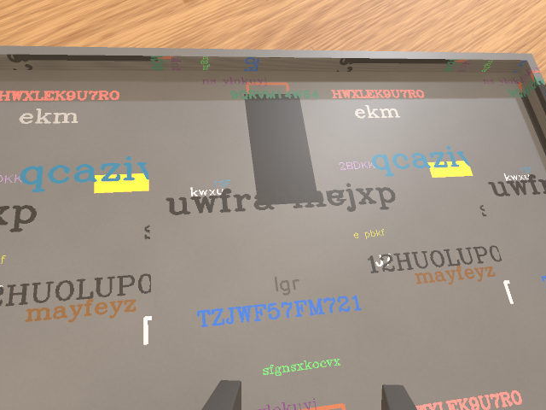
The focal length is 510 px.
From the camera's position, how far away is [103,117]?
189 mm

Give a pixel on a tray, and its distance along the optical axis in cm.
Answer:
(276, 235), 17.6 cm

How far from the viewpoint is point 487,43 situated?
0.239 m

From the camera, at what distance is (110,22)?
0.214 meters

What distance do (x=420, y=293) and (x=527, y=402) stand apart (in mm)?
47

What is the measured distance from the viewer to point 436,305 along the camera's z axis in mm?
171

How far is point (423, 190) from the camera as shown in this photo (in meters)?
0.192

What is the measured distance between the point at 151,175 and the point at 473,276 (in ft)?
0.388

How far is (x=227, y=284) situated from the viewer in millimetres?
166

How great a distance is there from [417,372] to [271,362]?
4.6cm

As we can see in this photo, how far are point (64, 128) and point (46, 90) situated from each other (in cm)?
1.8

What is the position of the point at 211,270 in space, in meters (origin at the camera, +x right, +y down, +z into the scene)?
(-0.020, 0.021, 0.167)

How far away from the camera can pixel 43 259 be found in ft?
0.533

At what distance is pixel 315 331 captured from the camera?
6.37 inches

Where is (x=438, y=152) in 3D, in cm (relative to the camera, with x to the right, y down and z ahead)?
(6.6, -2.1, 20.1)

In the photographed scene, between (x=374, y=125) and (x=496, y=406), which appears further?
(x=374, y=125)
